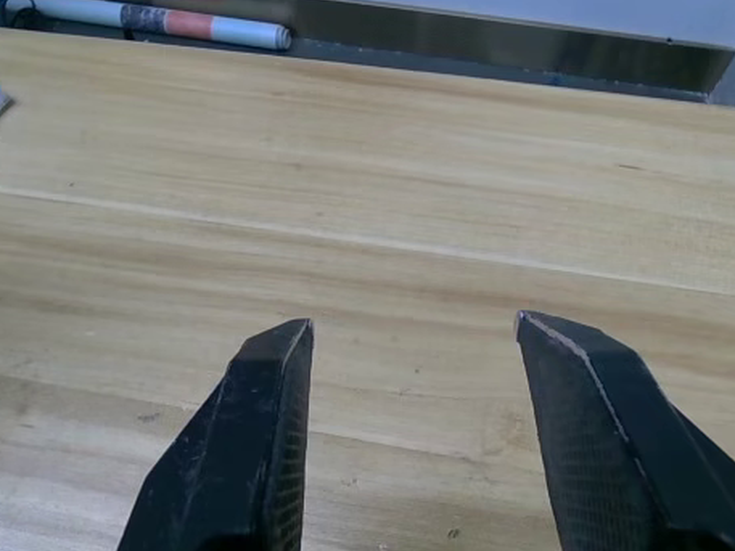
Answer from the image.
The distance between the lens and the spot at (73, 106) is 36.0 cm.
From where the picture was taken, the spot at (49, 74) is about 37.3 cm away.
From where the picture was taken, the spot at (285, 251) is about 30.7 cm away.
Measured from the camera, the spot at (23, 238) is 30.5 cm away.
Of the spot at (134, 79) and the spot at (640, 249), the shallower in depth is the spot at (640, 249).
